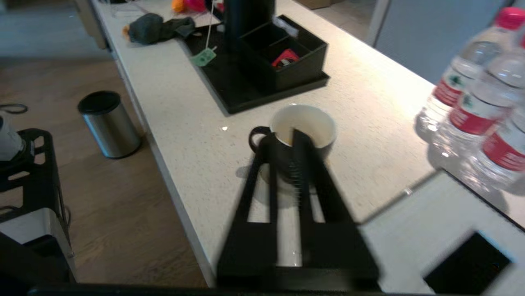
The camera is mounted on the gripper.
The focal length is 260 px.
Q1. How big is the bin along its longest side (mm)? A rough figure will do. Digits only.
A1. 382

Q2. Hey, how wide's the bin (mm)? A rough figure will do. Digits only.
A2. 206

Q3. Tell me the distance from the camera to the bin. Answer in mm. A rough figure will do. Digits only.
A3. 1353

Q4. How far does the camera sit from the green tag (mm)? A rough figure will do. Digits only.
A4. 622

